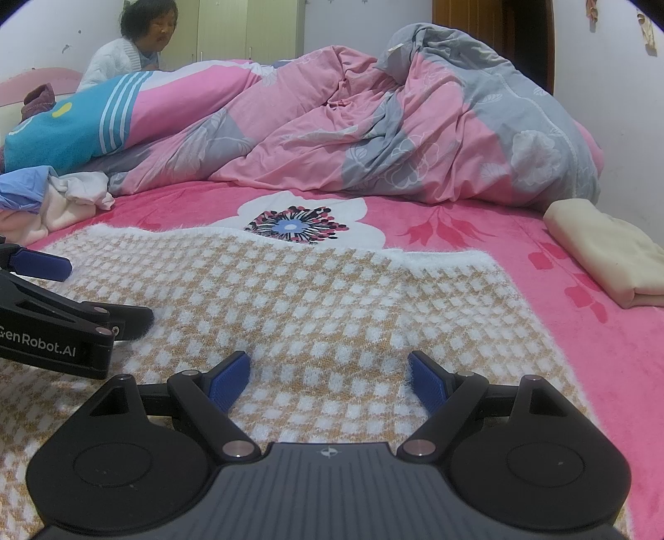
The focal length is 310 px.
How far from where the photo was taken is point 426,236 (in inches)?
14.90

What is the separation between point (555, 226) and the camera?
0.387 m

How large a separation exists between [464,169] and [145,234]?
0.471m

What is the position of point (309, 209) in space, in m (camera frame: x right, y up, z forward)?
(-0.029, 0.111, 0.440)

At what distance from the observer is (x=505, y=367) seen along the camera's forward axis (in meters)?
0.129

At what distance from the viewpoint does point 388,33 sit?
1.759m

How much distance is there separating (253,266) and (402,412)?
11.9 cm

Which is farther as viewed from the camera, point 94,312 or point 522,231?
point 522,231

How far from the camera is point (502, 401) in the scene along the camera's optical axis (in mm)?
79

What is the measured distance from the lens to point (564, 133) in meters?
0.410

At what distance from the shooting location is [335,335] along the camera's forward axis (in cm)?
14.9

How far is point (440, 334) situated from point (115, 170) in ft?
2.352

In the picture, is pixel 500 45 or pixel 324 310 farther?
pixel 500 45

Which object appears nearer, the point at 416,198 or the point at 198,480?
the point at 198,480

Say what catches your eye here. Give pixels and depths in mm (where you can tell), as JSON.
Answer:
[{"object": "pink flowered bed sheet", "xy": [614, 365]}, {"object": "person", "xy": [133, 45]}, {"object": "fuzzy tan-and-white checked garment", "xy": [299, 299], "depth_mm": 170}, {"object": "folded cream garment", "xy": [610, 253]}, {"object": "crumpled pink-and-grey duvet", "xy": [373, 124], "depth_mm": 503}]

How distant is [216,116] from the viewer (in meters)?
0.551

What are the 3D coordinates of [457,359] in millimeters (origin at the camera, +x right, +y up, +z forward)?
(63, -36, 141)

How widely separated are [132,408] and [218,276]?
0.389ft
